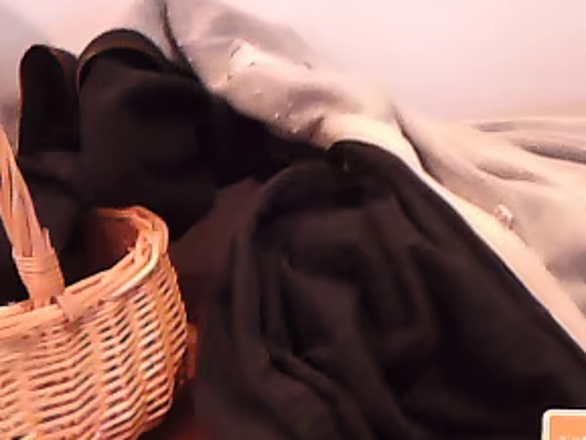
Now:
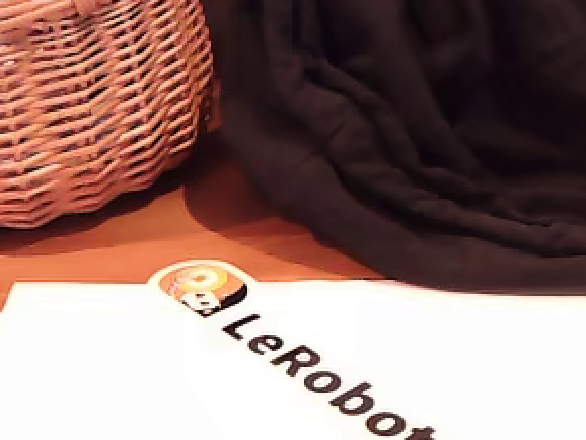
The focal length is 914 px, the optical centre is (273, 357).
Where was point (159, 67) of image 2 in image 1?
[139, 351]
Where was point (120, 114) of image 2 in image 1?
[103, 395]
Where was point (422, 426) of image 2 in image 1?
out of view
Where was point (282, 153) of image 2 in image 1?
[251, 434]
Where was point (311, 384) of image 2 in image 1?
out of view
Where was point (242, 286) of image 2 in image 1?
out of view
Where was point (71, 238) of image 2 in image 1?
out of view
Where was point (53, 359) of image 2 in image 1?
out of view
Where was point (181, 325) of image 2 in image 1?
out of view
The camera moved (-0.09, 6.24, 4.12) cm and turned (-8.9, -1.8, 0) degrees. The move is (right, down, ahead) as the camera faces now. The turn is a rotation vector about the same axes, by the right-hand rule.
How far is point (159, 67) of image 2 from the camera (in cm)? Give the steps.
In image 1: (139, 351)
Lens distortion: small
With the camera's turn undone = (139, 351) rotated by (8.9, 1.8, 0) degrees = (167, 208)
Parallax in y = 208 − 67 = 141 px
Pixels from centre = 208 − 357 = -149 px
Depth = (focal length × move down − pixels from centre × move ahead) ÷ parallax = (914 × 6.24 − (-149) × 4.12) ÷ 141 = (5703.36 − (-613.88)) ÷ 141 = 6317.24 ÷ 141 = 44.8 cm
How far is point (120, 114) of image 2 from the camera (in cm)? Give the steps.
In image 1: (103, 395)
Lens distortion: small
With the camera's turn undone = (103, 395) rotated by (8.9, 1.8, 0) degrees = (132, 253)
Parallax in y = 253 − 114 = 139 px
Pixels from centre = 253 − 357 = -104 px
Depth = (focal length × move down − pixels from centre × move ahead) ÷ parallax = (914 × 6.24 − (-104) × 4.12) ÷ 139 = (5703.36 − (-428.48)) ÷ 139 = 6131.84 ÷ 139 = 44.1 cm
